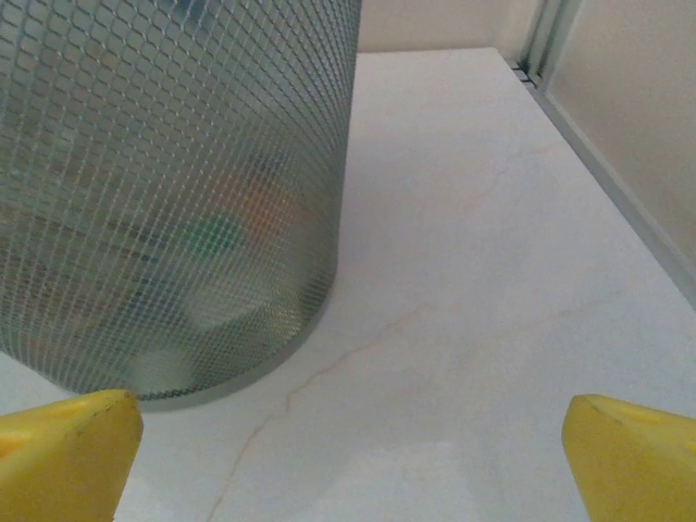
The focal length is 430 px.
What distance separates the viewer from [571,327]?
10.65 inches

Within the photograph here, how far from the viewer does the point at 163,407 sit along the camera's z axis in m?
0.227

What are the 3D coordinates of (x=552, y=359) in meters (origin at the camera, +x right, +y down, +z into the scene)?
(0.125, 0.059, 0.256)

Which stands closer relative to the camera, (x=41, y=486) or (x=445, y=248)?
(x=41, y=486)

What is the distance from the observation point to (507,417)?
0.767 ft

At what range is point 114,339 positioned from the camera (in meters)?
0.163

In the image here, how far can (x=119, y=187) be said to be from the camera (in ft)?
0.373

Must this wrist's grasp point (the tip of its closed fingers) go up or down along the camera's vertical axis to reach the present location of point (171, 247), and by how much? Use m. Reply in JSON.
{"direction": "up", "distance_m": 0.038}

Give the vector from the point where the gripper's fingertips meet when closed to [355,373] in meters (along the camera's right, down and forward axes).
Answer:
(0.004, 0.032, 0.155)

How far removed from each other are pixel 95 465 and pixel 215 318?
3.75 inches

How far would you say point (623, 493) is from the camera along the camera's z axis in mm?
75

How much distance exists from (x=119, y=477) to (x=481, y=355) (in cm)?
21.4

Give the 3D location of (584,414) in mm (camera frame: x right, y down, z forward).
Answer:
(49, 32, 87)

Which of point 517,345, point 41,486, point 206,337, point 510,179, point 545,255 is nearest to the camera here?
point 41,486

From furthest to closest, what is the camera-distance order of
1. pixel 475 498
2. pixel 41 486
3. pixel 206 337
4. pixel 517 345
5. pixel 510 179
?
pixel 510 179 → pixel 517 345 → pixel 475 498 → pixel 206 337 → pixel 41 486

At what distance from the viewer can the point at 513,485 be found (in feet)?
0.695

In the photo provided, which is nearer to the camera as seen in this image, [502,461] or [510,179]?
[502,461]

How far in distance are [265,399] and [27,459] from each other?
181 millimetres

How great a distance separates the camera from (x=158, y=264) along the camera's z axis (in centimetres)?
13.7

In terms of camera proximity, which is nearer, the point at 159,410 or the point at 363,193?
the point at 159,410

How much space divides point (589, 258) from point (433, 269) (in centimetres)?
11.7

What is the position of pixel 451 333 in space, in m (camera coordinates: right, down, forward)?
(0.066, 0.045, 0.267)

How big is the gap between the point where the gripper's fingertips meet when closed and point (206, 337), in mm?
106

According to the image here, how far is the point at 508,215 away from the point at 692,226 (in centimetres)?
15.8

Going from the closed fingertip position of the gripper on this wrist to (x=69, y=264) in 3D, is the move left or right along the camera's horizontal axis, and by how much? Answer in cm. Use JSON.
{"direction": "left", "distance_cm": 8.4}

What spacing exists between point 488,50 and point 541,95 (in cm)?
8.6

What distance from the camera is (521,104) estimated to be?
44.5 cm
